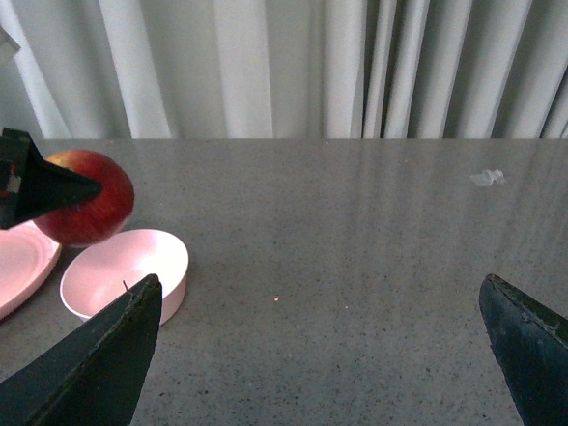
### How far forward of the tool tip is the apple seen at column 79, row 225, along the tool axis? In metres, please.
Close to 0.189 m.

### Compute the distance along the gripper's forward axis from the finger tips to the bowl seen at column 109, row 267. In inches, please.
Looks like 9.6 in.

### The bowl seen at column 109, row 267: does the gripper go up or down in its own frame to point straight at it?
To aim directly at the bowl seen at column 109, row 267, the end effector must shift, in its own frame, down.

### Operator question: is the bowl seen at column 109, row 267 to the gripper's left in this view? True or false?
true

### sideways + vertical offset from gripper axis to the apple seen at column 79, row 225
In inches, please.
To center the apple seen at column 79, row 225 on the tool axis, the gripper moves 7.2 in to the left and 4.3 in down.

